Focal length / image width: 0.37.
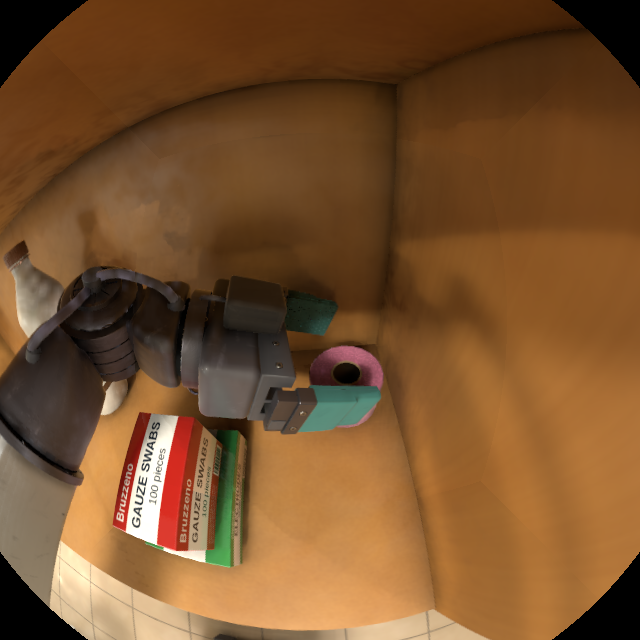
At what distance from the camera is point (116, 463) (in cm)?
17.4

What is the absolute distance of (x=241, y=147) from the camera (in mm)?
153

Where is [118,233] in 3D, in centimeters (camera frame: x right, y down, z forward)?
(-21.9, -9.4, 18.1)

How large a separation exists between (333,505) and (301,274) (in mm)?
226

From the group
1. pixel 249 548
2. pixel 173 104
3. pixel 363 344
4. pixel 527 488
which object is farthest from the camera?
pixel 363 344

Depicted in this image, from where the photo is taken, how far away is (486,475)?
8.2 cm

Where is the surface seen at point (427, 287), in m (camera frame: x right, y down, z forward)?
(0.076, -0.023, 0.155)

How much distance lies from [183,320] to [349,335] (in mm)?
214

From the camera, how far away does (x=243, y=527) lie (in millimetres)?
148

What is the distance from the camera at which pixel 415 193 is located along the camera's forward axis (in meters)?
0.15

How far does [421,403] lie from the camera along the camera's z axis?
0.17 metres

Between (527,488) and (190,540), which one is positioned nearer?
(527,488)

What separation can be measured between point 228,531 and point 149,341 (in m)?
0.16

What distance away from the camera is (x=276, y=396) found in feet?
0.40

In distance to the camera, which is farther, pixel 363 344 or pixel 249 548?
pixel 363 344

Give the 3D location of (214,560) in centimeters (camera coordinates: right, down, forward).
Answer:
(-8.2, 18.6, 10.3)

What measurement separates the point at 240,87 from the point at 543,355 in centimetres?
25.2

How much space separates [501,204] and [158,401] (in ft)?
1.22

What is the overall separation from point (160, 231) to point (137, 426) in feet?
0.60

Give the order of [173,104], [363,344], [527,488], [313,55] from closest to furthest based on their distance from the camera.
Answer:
[527,488], [313,55], [173,104], [363,344]

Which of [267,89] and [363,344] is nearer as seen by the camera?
[267,89]

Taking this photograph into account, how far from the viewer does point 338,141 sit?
0.16 meters

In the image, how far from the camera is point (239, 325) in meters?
0.14
